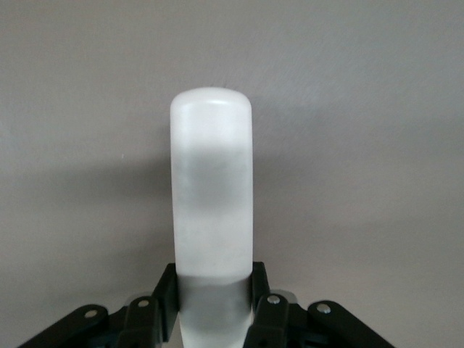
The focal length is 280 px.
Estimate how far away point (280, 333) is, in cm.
8.9
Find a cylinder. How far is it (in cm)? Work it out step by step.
Location: (212, 143)
Opposite edges: (173, 218), (251, 217)
Apparent span = sqrt((251 - 173)**2 + (218 - 217)**2) = 78 px
Real span ~ 3.9 cm
Distance = focal length * real span / apparent span = 280 * 3.9 / 78 = 14.0 cm
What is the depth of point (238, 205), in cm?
13.5
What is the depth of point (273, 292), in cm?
12.3
